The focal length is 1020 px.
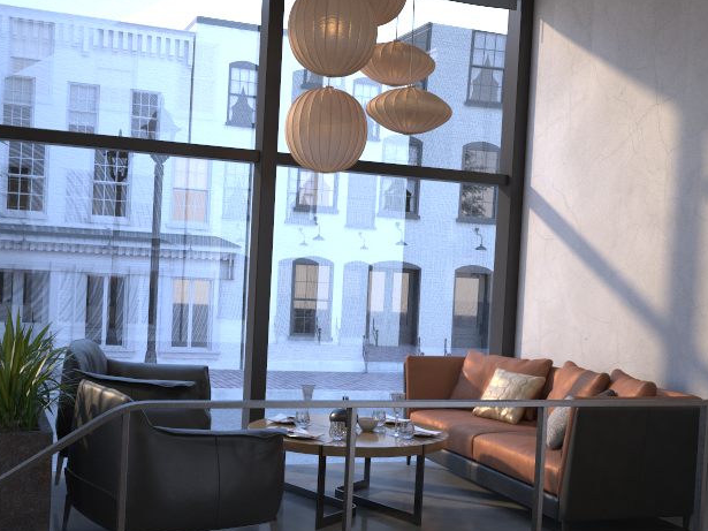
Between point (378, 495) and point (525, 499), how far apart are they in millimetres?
975

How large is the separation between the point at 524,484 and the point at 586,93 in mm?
2649

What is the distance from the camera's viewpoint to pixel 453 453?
6.16 metres

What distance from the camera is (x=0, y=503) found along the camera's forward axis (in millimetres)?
4388

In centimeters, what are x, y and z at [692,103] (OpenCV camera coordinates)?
(186, -89, 553)

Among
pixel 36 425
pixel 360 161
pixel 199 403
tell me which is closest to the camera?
pixel 199 403

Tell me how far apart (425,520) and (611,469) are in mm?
1035

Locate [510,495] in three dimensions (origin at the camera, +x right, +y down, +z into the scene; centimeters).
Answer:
(85, 125, 544)

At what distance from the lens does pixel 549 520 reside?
17.9ft

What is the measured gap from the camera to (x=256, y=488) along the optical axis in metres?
4.47

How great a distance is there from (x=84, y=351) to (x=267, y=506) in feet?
5.77

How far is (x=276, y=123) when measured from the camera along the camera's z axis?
665 cm

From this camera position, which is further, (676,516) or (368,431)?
(368,431)

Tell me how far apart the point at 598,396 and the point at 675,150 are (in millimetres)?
1584

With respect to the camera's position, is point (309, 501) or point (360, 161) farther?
point (360, 161)

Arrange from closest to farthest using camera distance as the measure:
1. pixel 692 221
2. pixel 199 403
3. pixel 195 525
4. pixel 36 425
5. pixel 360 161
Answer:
pixel 199 403 → pixel 195 525 → pixel 36 425 → pixel 692 221 → pixel 360 161

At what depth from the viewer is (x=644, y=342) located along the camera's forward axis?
5.82 metres

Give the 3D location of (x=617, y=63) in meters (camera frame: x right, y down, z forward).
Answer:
(1.62, -1.24, 6.24)

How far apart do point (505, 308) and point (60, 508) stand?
3364 mm

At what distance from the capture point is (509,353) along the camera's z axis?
7255 millimetres

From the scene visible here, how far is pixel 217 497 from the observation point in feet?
14.3

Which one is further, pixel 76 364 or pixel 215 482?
pixel 76 364

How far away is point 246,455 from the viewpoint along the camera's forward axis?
4462 mm
